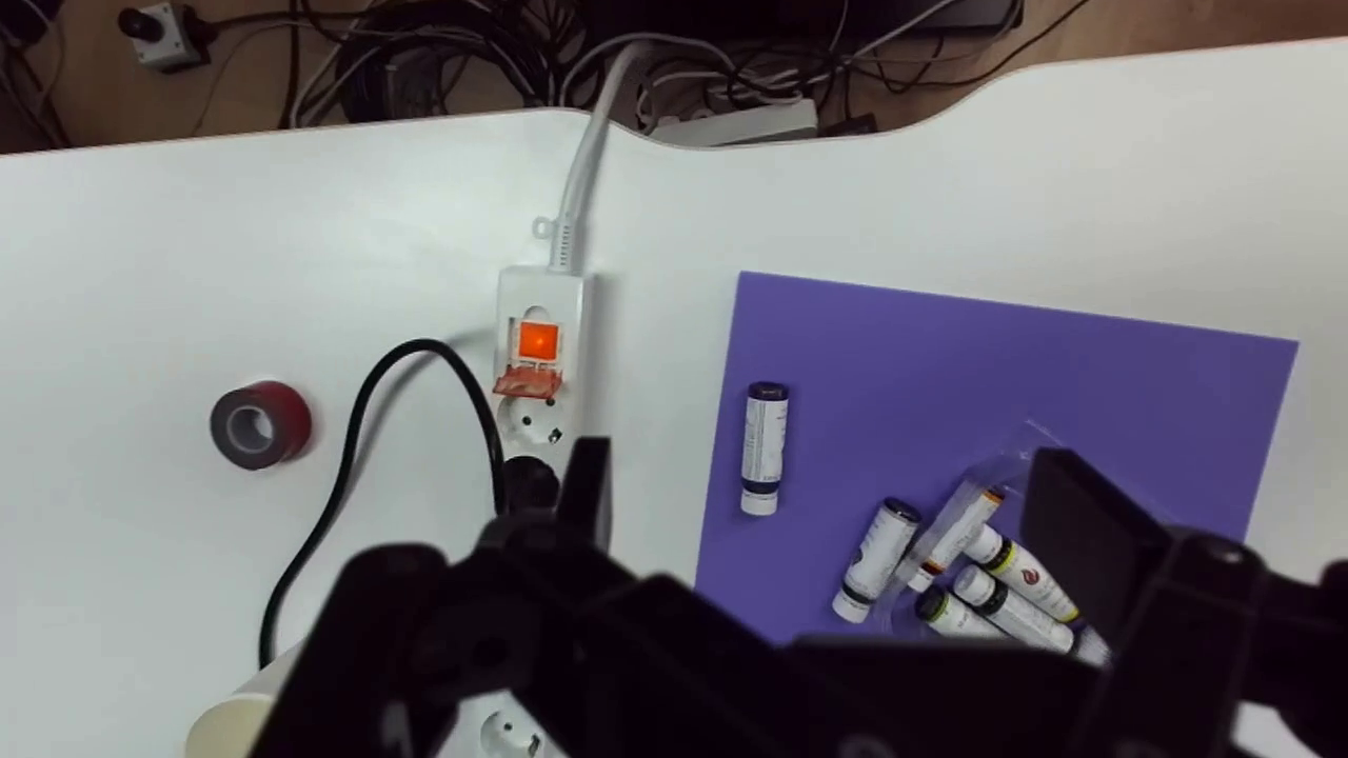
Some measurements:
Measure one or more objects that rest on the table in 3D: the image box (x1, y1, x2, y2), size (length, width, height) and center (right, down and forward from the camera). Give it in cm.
- red tape roll: [210, 380, 312, 471]; [5.3, 4.9, 2.3]; [-25.5, 2.8, 48.2] cm

